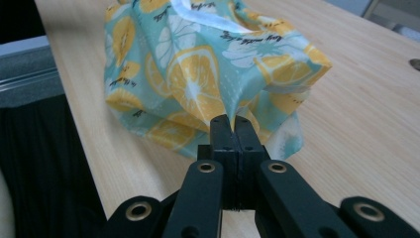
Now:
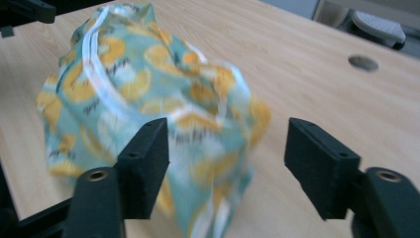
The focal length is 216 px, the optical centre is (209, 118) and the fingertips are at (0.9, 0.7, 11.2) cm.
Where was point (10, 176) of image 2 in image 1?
[75, 111]
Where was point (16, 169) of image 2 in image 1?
[80, 106]
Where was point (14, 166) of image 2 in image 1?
[79, 104]
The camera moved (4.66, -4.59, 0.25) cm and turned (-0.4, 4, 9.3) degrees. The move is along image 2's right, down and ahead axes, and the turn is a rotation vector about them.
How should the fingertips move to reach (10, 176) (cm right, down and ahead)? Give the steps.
Same point in image 1: (75, 111)
Lens distortion: small
Without the rotation = (75, 111) rotated by (0.4, -4, -9.3) degrees = (54, 133)
Parallax in x = 54 − 10 = 44 px
Pixels from centre = 54 − 209 = -155 px
Depth = (focal length × move right − pixels from centre × move ahead) ÷ parallax = (216 × 4.66 − (-155) × 0.25) ÷ 44 = (1006.56 − (-38.75)) ÷ 44 = 1045.31 ÷ 44 = 23.8 cm
Right of the camera ≈ -22.1 cm
Down from the camera ≈ 6.4 cm
Offset = (right, down, depth) − fingertips = (-22.1, 6.4, 23.8) − (0.9, 0.7, 11.2) = (-23.0, 5.7, 12.6) cm
Would closing now pinch that exact spot? no
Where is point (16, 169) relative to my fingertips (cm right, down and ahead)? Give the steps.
Same point in image 1: (80, 106)
Lens distortion: small
Without the rotation = (80, 106) rotated by (0.4, -4, -9.3) degrees = (58, 127)
Parallax in x = 58 − 16 = 42 px
Pixels from centre = 58 − 209 = -151 px
Depth = (focal length × move right − pixels from centre × move ahead) ÷ parallax = (216 × 4.66 − (-151) × 0.25) ÷ 42 = (1006.56 − (-37.75)) ÷ 42 = 1044.31 ÷ 42 = 24.9 cm
Right of the camera ≈ -22.5 cm
Down from the camera ≈ 5.9 cm
Offset = (right, down, depth) − fingertips = (-22.5, 5.9, 24.9) − (0.9, 0.7, 11.2) = (-23.4, 5.2, 13.7) cm
Would closing now pinch that exact spot? no
